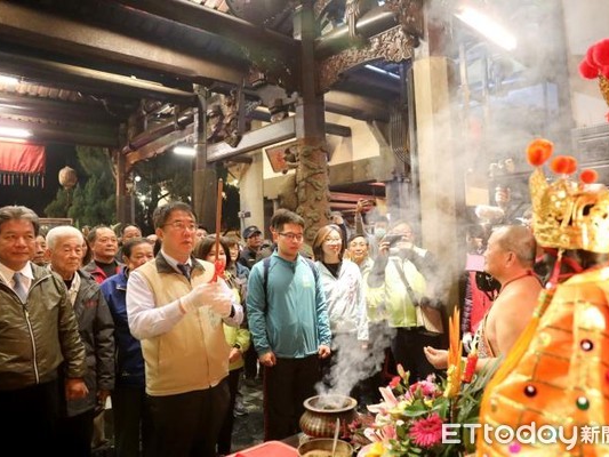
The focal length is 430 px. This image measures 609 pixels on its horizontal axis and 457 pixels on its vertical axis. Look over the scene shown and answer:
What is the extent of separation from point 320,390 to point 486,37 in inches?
175

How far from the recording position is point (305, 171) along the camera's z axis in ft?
18.4

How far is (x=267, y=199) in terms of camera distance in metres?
12.2

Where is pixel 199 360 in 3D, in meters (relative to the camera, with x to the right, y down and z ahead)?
(-0.71, 0.90, 2.90)

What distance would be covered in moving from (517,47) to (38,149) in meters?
11.3

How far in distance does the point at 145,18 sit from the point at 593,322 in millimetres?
5649

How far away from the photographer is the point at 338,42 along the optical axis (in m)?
5.33

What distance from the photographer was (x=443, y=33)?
429 centimetres

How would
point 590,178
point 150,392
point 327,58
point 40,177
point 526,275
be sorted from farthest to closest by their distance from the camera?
point 40,177, point 327,58, point 150,392, point 526,275, point 590,178

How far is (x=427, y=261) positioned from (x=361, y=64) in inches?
98.3

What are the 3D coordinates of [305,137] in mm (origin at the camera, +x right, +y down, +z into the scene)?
(17, -1219, 5711)

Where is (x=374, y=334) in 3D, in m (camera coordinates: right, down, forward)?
(0.83, 1.26, 5.08)

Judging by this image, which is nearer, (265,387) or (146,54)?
(265,387)

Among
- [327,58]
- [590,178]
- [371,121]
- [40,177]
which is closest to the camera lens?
[590,178]

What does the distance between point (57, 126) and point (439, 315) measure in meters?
8.84

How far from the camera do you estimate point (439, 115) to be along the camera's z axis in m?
4.14

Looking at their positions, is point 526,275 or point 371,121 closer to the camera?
point 526,275

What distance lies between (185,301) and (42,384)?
114cm

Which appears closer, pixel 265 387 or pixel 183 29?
pixel 265 387

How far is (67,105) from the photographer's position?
29.5 feet

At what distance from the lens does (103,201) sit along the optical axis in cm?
1307

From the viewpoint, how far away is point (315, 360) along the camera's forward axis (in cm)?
391

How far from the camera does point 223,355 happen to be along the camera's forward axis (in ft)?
10.1
